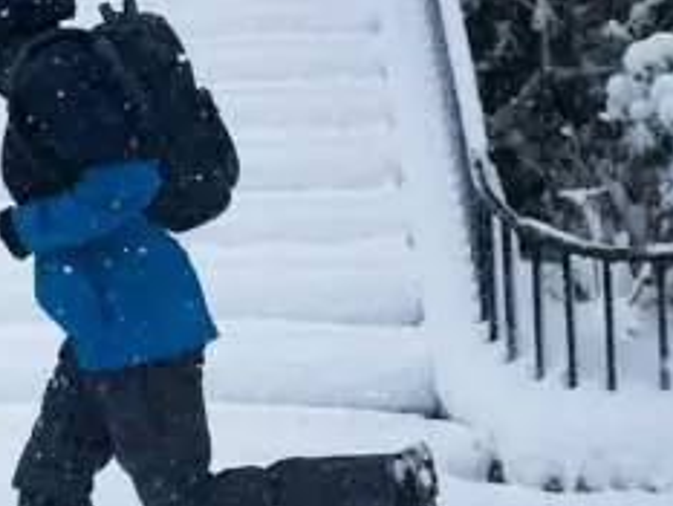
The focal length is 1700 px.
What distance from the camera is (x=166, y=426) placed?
13.2 ft

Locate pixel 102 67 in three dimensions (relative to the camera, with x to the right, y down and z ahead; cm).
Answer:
(-54, -43, 389)

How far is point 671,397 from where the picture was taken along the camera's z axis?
6.22 meters

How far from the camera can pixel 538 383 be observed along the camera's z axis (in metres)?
6.40

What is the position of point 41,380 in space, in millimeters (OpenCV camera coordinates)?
(-1177, 513, 6734)

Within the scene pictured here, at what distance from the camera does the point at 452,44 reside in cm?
785

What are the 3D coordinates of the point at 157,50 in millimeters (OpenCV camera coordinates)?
(-419, -475, 3960)

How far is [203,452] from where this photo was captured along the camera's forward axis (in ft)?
13.4

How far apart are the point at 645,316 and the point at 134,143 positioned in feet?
15.6

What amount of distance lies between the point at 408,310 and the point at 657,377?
1.18m

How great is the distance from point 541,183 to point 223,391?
149 inches

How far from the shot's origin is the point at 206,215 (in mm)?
4051

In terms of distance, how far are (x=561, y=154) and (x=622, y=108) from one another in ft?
5.16

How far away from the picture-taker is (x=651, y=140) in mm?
8013

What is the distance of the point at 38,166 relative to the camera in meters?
3.91

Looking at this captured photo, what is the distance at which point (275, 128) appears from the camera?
8.53 meters

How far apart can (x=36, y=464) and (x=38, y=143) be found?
2.71 feet
